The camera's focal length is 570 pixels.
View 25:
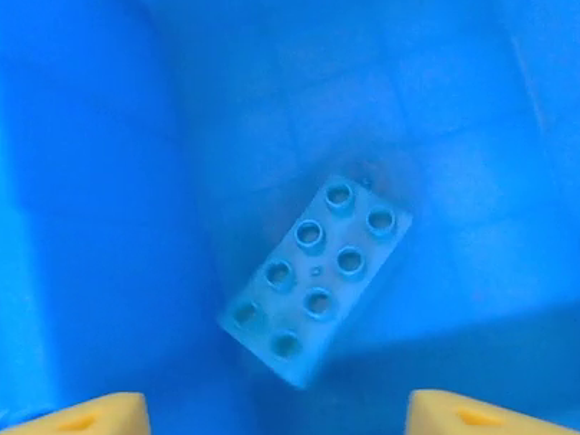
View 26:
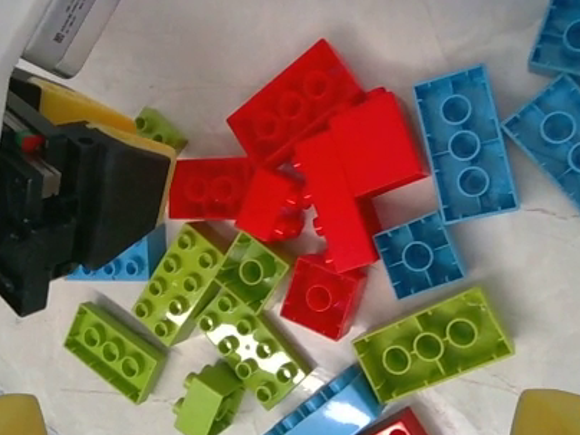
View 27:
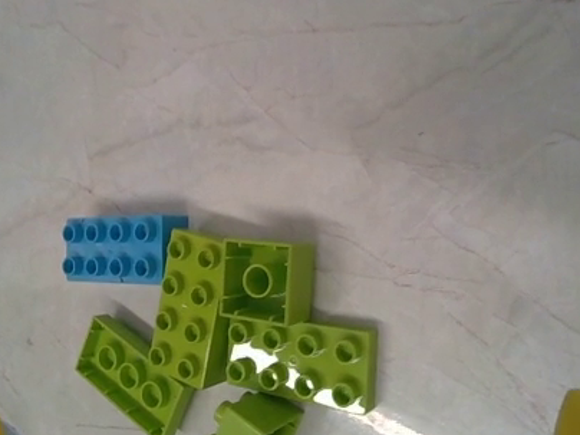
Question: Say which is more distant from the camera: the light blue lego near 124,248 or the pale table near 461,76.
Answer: The light blue lego.

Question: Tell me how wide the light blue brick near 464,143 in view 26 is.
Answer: 1.2 inches.

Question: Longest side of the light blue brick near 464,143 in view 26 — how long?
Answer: 2.5 inches.

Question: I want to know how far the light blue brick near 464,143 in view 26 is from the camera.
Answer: 9.6 inches.

